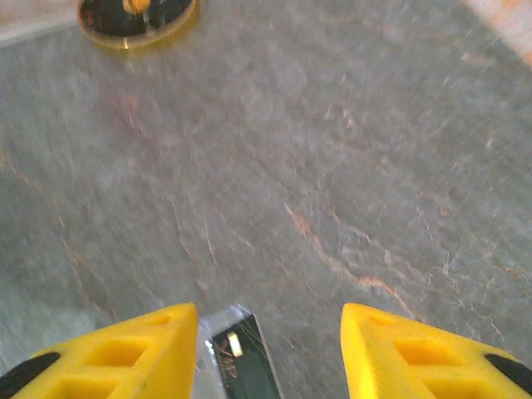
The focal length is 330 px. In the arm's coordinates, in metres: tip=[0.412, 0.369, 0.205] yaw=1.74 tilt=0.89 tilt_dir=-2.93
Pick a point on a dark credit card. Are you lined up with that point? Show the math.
Dark credit card: pixel (244, 367)
Where the gripper would land, going straight down: (280, 338)
Error right in the image ≈ -0.017 m
Error up in the image ≈ -0.017 m
Image right, in the arm's axes = (cos(yaw), sin(yaw)) = (cos(1.74), sin(1.74)) = (-0.168, 0.986)
Image up, in the arm's axes = (-sin(yaw), cos(yaw)) = (-0.986, -0.168)
Move = error right × image right + error up × image up = -0.017 × (-0.168, 0.986) + (-0.017) × (-0.986, -0.168) = (0.020, -0.014) m
Target = tip + move = (0.412, 0.369) + (0.020, -0.014) = (0.432, 0.355) m
Length of the move = √(0.020² + (-0.014)²) = 0.024 m
Lined up (within 0.02 m)? 0.024 ≥ 0.02, so no
